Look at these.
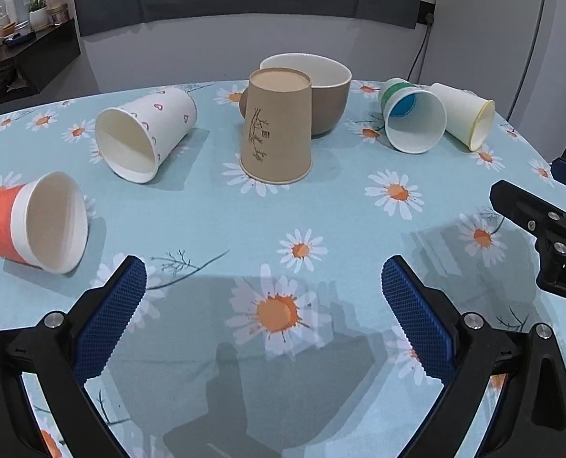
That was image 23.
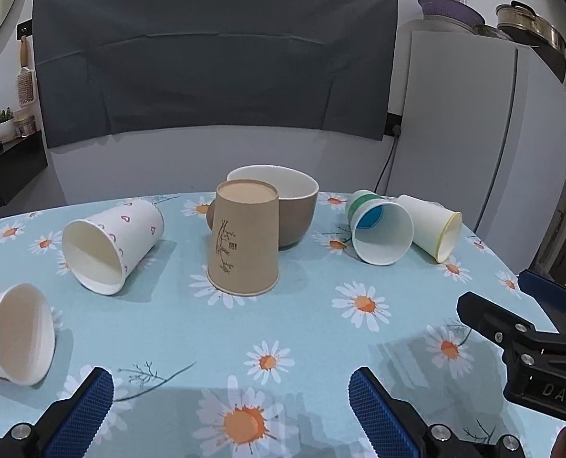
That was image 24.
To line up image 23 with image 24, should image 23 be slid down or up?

Down

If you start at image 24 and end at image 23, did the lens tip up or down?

Down

